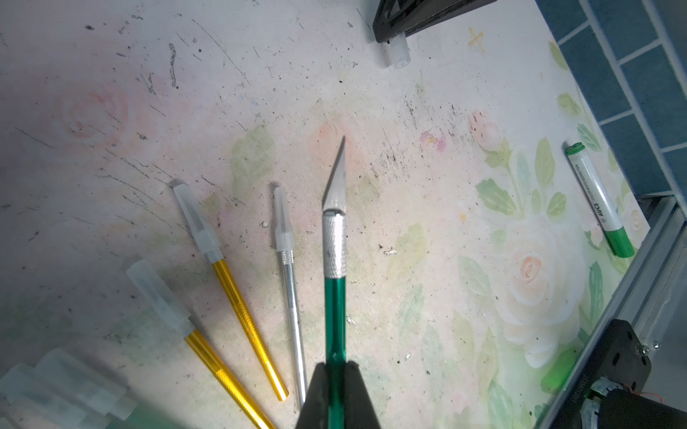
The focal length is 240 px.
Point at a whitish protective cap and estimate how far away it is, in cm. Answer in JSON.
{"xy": [168, 307], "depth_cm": 13.9}
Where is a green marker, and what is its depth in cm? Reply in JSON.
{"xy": [578, 157], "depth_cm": 25.8}
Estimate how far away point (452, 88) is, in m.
0.223
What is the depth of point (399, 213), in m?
0.194
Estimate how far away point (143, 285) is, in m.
0.133
